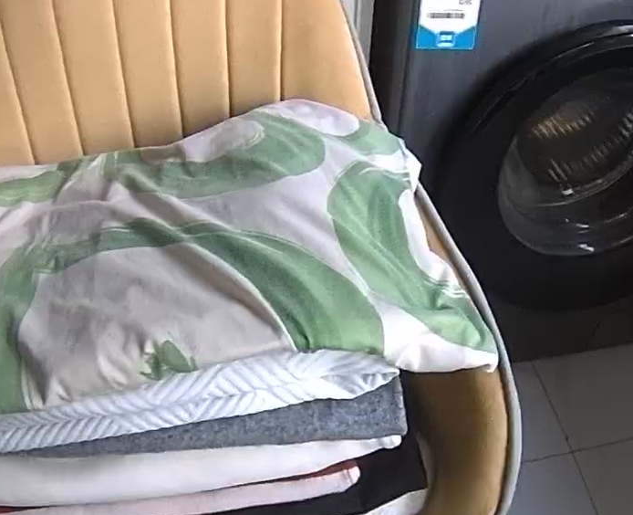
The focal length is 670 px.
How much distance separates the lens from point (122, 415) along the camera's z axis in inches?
13.99

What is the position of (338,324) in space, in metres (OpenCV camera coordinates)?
(0.011, 0.034, 0.351)

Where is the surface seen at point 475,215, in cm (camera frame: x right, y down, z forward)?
(20.1, -5.9, 85.2)

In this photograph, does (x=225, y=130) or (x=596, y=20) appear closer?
(x=225, y=130)

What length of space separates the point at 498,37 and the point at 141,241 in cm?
48.2

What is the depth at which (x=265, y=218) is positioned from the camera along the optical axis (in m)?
0.416

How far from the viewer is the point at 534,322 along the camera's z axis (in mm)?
1078

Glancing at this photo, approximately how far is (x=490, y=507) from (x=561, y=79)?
505 mm

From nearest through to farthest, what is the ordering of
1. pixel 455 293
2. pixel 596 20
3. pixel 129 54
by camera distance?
pixel 455 293, pixel 129 54, pixel 596 20

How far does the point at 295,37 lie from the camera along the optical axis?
59.3 centimetres

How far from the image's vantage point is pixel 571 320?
110.4 centimetres

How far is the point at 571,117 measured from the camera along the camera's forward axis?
2.894ft

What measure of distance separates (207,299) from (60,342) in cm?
8.5

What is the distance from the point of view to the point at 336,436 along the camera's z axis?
1.269ft

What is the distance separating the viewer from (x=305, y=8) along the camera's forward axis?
58.5cm

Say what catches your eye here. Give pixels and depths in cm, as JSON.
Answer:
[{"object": "washing machine", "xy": [599, 98], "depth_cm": 85.3}]

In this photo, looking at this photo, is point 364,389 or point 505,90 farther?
point 505,90

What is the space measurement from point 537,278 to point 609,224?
0.146m
